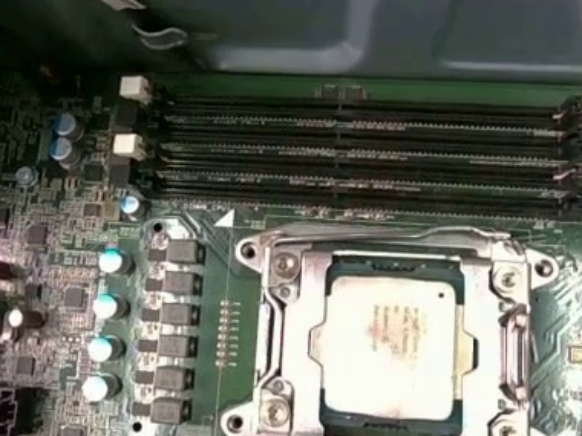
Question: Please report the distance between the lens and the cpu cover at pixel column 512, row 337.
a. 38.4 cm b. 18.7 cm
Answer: b

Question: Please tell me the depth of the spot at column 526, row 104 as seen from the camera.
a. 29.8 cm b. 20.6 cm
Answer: b

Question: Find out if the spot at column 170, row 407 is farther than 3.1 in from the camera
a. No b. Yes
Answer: b

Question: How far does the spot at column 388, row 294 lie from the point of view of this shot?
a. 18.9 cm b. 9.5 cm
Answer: a

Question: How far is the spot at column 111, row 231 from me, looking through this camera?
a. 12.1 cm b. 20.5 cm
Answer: b

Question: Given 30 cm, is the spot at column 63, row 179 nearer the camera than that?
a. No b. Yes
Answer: b

